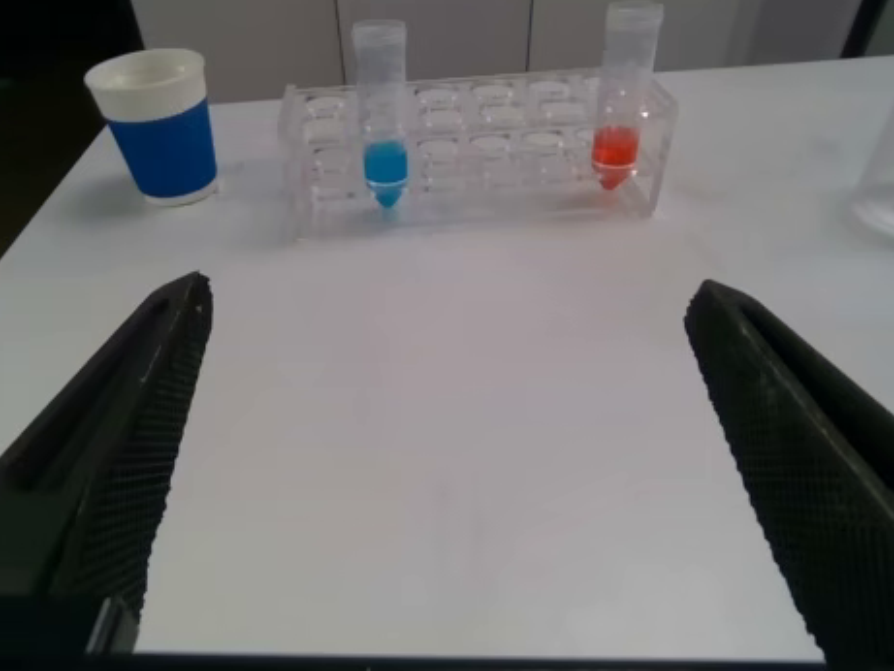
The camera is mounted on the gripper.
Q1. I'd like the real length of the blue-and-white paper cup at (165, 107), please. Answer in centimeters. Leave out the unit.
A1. 10.9

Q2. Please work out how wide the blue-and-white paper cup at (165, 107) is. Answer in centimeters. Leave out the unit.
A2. 6.2

